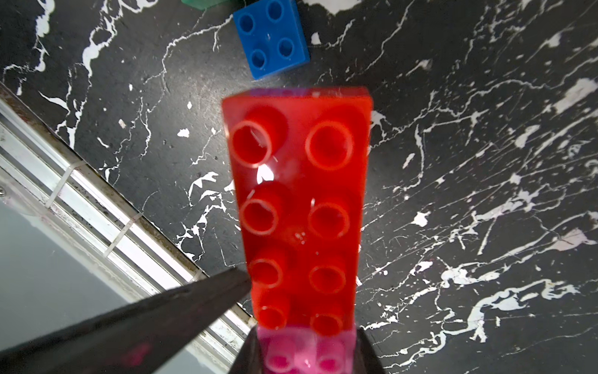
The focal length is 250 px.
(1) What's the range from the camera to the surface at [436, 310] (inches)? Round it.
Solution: 8 in
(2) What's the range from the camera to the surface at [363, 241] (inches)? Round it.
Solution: 8 in
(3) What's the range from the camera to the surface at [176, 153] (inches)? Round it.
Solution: 8 in
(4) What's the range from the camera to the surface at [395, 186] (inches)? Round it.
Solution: 7 in
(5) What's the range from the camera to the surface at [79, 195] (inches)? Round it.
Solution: 9 in
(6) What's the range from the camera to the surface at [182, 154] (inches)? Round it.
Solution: 8 in
